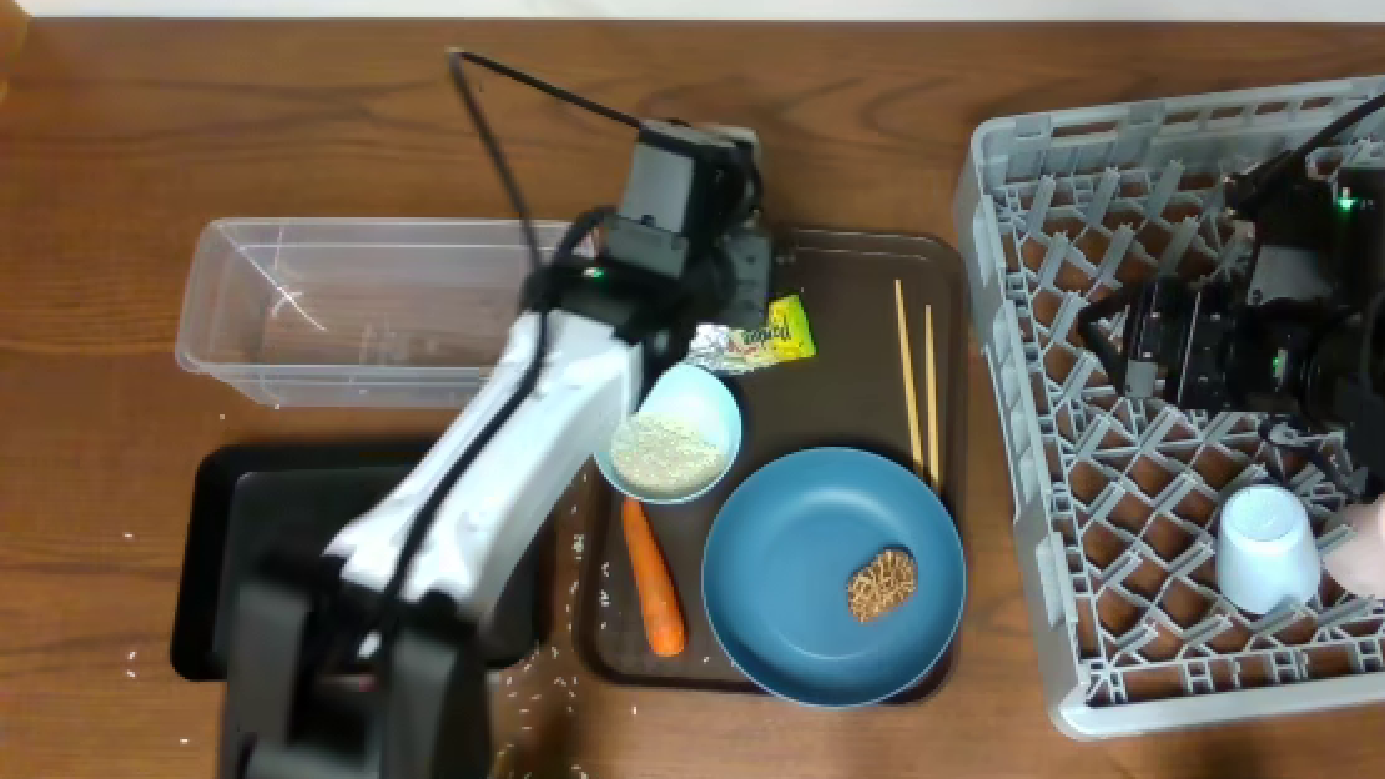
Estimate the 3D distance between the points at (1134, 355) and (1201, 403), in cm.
4.2
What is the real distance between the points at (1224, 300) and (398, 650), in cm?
42.5
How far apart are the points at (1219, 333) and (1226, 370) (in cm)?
2.0
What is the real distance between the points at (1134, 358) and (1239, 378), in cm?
5.3
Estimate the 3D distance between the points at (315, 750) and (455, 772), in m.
0.055
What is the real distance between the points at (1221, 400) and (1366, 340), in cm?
9.1
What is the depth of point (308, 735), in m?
0.459
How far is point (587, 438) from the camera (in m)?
0.559
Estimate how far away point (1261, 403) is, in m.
0.575
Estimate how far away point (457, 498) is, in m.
0.481
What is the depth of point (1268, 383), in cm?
56.1
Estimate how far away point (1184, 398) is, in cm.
58.7
